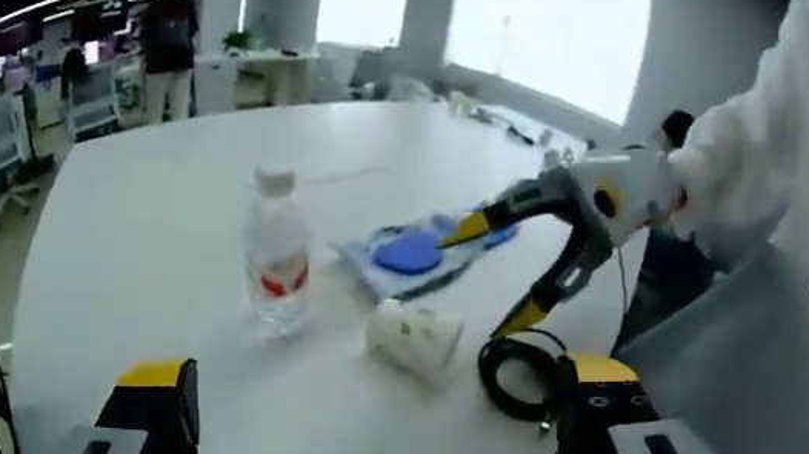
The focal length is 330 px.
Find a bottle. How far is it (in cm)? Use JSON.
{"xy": [276, 223], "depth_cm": 25.6}
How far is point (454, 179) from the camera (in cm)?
73.8
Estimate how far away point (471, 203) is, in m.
0.642
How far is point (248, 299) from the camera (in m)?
0.357
